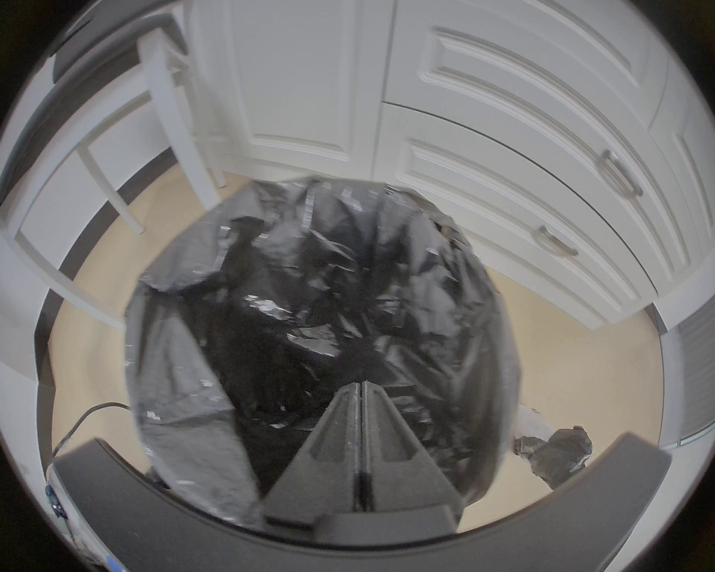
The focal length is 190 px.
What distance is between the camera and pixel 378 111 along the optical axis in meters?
0.254

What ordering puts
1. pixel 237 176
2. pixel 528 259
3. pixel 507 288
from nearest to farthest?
pixel 528 259
pixel 507 288
pixel 237 176

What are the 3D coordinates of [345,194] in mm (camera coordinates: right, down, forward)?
(-8, -67, 134)

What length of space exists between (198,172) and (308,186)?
19.9cm

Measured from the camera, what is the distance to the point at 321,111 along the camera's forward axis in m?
0.285

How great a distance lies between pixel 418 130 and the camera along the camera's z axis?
25.5 cm

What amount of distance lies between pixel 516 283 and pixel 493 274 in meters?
0.076

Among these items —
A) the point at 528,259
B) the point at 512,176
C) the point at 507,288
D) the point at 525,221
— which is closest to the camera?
the point at 512,176

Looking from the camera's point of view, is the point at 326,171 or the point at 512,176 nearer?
the point at 512,176

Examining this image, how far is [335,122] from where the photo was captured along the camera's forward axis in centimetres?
29.7

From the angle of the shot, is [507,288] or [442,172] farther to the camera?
[507,288]

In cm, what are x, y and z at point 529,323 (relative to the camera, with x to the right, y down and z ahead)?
(41.2, 8.9, 36.3)

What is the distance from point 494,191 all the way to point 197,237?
41.3 centimetres

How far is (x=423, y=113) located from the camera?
228mm

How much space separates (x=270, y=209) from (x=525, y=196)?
387 mm

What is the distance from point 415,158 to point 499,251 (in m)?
0.271

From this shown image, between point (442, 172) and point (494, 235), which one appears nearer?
point (442, 172)

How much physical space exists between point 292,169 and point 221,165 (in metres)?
0.345

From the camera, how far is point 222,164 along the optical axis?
52.0 centimetres

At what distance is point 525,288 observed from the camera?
1.334 ft

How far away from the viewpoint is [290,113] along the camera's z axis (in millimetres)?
304

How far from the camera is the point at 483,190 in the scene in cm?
28.6

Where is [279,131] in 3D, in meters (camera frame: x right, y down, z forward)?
(-0.177, -0.352, 0.349)
